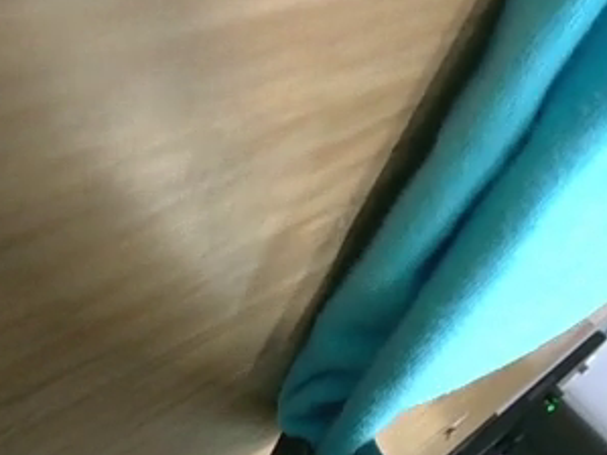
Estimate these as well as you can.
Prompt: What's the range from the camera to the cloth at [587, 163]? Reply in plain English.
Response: Somewhere near 9.6 centimetres.

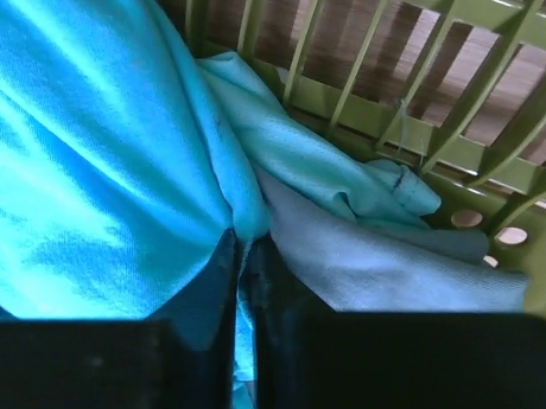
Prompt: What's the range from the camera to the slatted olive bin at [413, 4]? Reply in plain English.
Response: Somewhere near 11.5 centimetres.

